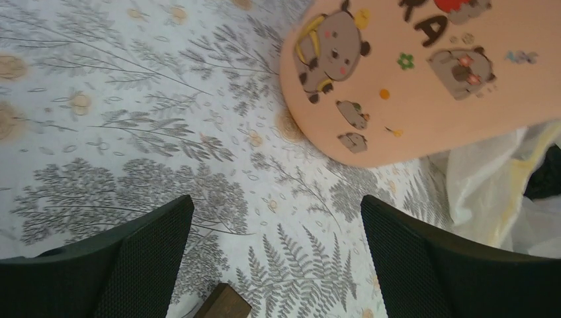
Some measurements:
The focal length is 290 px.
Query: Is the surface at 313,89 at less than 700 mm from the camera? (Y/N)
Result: Y
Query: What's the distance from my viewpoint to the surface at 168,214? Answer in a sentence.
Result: The surface at 168,214 has a depth from the camera of 11.6 cm.
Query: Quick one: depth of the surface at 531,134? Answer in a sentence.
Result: In camera coordinates, the surface at 531,134 has a depth of 38.8 cm.
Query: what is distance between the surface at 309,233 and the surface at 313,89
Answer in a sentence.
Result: A string stretched from the surface at 309,233 to the surface at 313,89 would measure 14.2 cm.
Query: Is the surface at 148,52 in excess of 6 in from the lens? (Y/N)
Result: Y
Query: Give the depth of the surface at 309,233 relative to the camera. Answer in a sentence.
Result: Relative to the camera, the surface at 309,233 sits at a depth of 28.7 cm.
